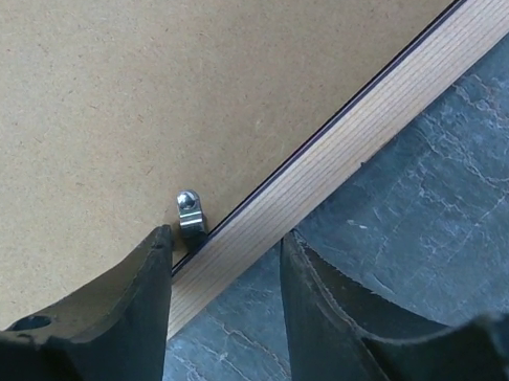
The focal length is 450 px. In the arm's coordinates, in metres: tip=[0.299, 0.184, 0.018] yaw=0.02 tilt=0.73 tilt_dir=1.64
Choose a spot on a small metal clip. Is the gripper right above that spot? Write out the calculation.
Small metal clip: at (192, 219)
Where the gripper would land: (228, 235)
Offset right in the picture ≈ -0.012 m
Offset up in the picture ≈ 0.004 m
Picture right, in the arm's axes = (cos(yaw), sin(yaw)) = (cos(0.02), sin(0.02)) = (1.000, 0.020)
Picture up, in the arm's axes = (-sin(yaw), cos(yaw)) = (-0.020, 1.000)
Move = offset right × picture right + offset up × picture up = -0.012 × (1.000, 0.020) + 0.004 × (-0.020, 1.000) = (-0.012, 0.004) m
Goal = tip + move = (0.299, 0.184) + (-0.012, 0.004) = (0.287, 0.188) m
Distance to move = √((-0.012)² + 0.004²) = 0.013 m
Lined up (within 0.02 m)? 0.013 < 0.02, so yes
